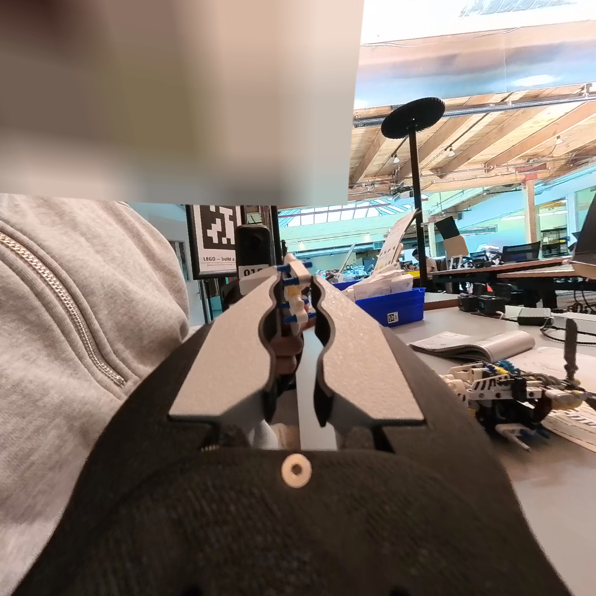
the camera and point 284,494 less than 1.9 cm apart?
No
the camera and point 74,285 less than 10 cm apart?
No
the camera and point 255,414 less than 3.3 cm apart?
No
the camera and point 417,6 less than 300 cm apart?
Yes
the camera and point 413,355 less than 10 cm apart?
Yes
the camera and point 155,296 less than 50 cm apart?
Yes
